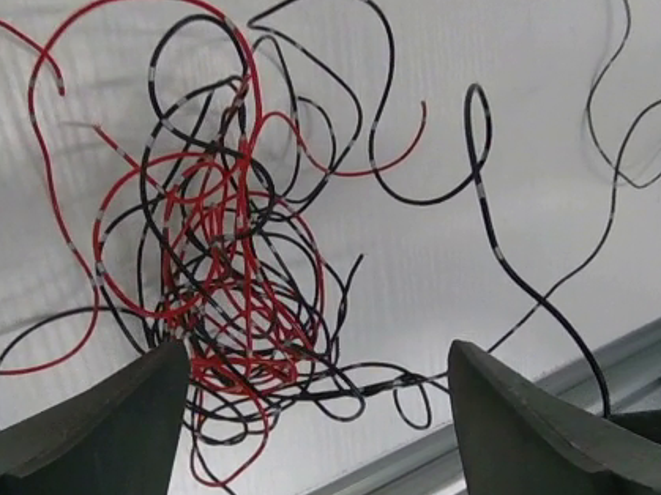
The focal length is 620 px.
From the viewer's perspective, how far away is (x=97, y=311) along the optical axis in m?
0.220

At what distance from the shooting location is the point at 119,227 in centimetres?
21.8

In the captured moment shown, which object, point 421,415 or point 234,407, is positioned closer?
point 234,407

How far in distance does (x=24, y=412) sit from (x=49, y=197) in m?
0.079

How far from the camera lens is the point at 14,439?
0.268 feet

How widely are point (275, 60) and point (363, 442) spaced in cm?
18.8

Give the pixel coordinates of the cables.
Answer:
(227, 270)

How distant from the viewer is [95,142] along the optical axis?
0.208 m

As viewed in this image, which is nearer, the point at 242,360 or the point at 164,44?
the point at 164,44

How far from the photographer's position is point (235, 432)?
264 mm

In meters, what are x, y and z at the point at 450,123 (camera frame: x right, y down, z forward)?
(0.054, -0.057, 0.289)

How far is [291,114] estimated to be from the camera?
0.245 metres

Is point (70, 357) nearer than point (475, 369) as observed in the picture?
No

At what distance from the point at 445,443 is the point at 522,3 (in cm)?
23.3

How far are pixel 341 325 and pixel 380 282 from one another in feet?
0.090

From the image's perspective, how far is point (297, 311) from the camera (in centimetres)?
26.6

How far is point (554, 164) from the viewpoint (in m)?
0.334

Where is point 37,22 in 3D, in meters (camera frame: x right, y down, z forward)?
(-0.093, -0.070, 0.192)
